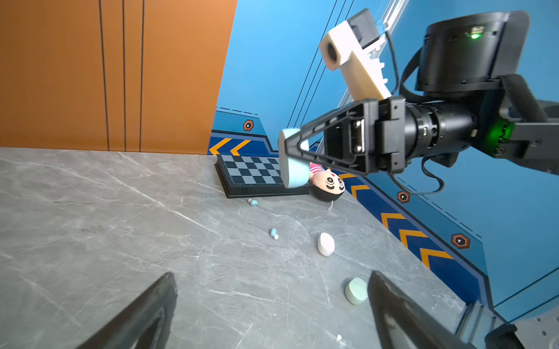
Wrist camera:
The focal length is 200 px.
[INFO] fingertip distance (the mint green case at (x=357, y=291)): 0.428 metres
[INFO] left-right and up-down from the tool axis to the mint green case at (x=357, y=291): 0.188 metres to the right, then 0.323 metres down
